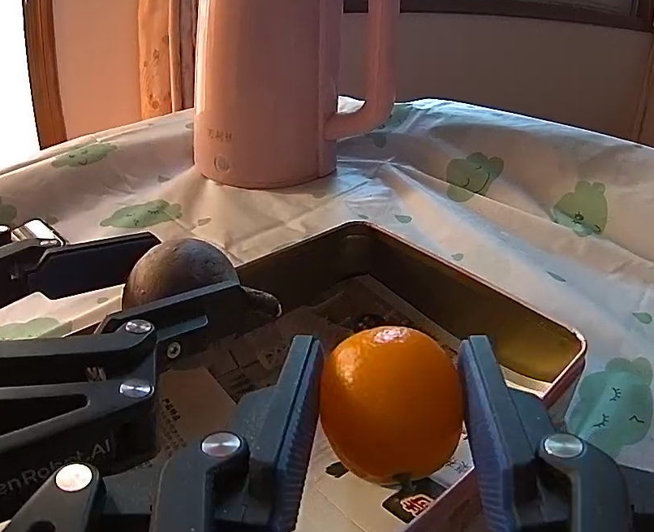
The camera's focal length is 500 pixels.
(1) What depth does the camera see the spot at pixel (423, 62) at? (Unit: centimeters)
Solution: about 131.4 cm
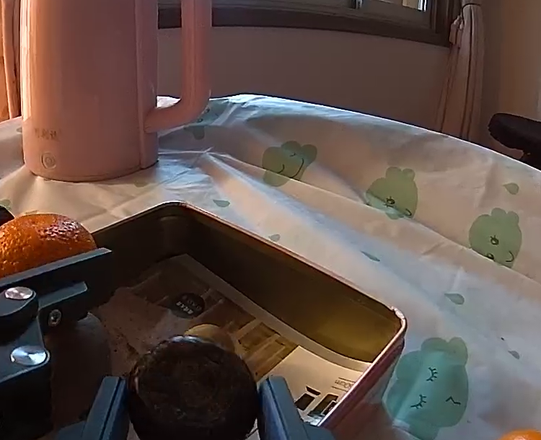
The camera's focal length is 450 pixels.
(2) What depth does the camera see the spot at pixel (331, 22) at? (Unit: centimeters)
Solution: about 152.0 cm
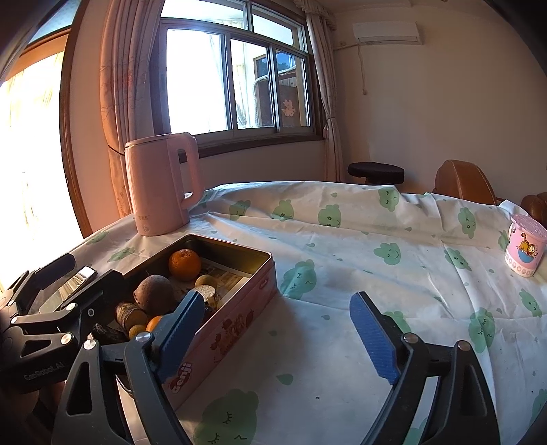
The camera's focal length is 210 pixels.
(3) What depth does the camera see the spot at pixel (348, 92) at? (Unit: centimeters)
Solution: about 200.1 cm
